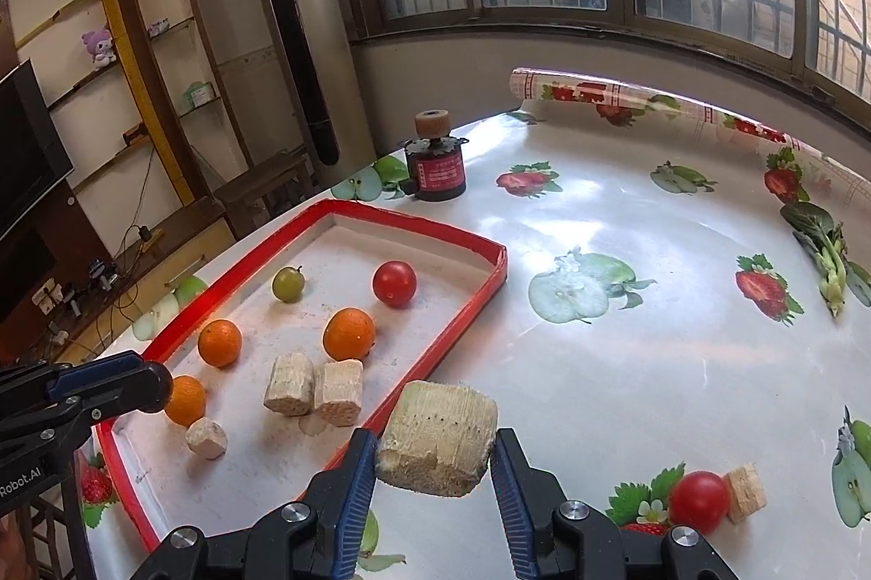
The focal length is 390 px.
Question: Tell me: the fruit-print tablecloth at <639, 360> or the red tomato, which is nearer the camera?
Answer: the red tomato

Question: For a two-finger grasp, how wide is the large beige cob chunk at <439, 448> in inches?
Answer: approx. 1.2 inches

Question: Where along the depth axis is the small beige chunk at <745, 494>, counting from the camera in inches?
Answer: approx. 5.1 inches

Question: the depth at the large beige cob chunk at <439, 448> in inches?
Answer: approx. 4.2 inches

